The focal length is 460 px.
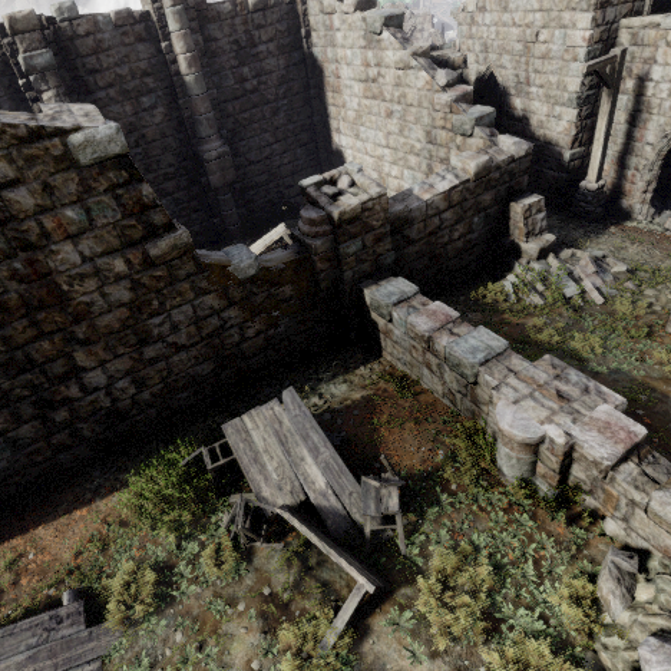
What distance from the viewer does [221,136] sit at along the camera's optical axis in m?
16.0

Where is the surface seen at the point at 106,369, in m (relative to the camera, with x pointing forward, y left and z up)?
(8.31, 4.22, -0.60)

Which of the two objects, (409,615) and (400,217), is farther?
(400,217)

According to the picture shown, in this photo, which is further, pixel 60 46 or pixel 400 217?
pixel 60 46

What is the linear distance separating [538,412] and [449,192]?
5.97m

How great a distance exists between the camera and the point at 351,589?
6.49 meters

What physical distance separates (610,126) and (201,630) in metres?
15.4

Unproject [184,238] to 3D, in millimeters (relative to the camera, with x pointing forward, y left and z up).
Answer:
(7816, 2648, 1706)

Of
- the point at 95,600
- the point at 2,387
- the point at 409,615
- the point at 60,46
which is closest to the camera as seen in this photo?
the point at 409,615

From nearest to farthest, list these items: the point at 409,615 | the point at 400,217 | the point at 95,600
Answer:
the point at 409,615, the point at 95,600, the point at 400,217

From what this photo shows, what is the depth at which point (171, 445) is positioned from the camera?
30.4ft

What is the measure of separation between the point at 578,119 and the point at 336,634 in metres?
15.1

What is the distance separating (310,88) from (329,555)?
16.2 meters

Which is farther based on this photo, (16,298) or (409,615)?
(16,298)

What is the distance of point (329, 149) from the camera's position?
59.6 feet

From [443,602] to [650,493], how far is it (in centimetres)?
290

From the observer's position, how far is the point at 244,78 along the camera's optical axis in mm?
15696

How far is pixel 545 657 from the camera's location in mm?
5371

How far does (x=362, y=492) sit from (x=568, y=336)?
5.80 m

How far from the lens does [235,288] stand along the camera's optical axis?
895 cm

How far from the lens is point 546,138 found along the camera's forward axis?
1525 centimetres

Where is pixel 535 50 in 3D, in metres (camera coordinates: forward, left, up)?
(14.33, -6.30, 9.04)

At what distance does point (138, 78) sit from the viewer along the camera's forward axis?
1404 centimetres
